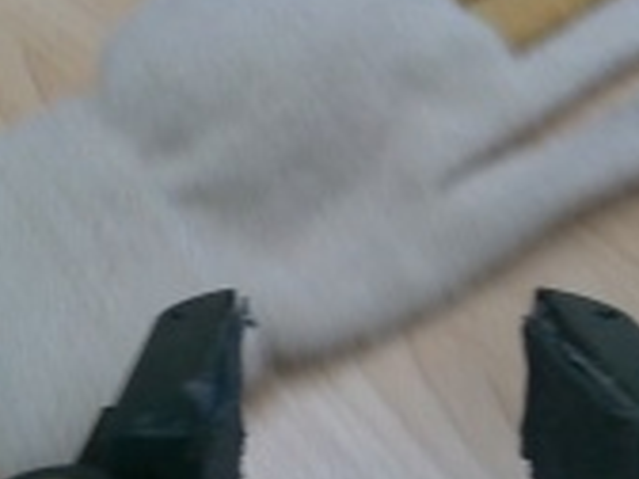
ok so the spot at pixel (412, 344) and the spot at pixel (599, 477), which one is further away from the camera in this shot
The spot at pixel (412, 344) is further away.
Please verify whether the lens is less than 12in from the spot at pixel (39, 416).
yes
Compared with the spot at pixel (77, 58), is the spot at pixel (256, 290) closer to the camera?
yes
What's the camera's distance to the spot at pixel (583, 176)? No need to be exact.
That's 7in.
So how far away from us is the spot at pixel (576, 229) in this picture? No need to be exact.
Estimated at 7in.
